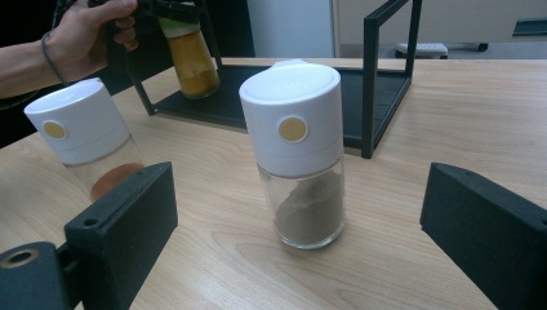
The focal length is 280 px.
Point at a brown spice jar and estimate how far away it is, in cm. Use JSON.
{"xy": [299, 151], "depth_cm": 15.7}
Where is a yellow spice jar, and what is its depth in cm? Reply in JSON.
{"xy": [192, 61], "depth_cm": 43.1}
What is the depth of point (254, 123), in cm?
15.8
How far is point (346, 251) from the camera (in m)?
0.213
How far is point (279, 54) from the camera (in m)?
1.936
